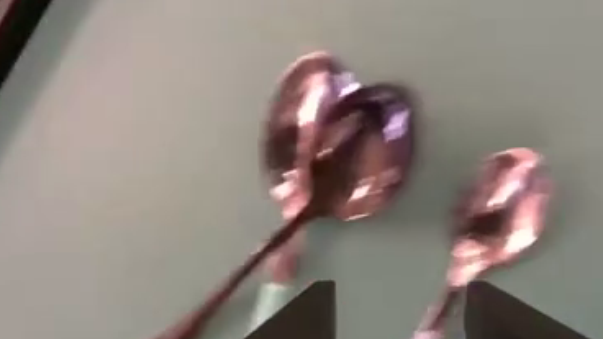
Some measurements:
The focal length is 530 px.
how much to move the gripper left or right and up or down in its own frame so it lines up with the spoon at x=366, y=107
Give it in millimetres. 6 millimetres left, 25 millimetres up.
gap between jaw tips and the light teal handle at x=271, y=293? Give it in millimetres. 115 millimetres.
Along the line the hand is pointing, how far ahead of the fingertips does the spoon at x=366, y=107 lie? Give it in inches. 3.8 inches.
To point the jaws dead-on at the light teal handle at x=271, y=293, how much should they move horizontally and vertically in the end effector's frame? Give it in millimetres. 44 millimetres left, 50 millimetres down.
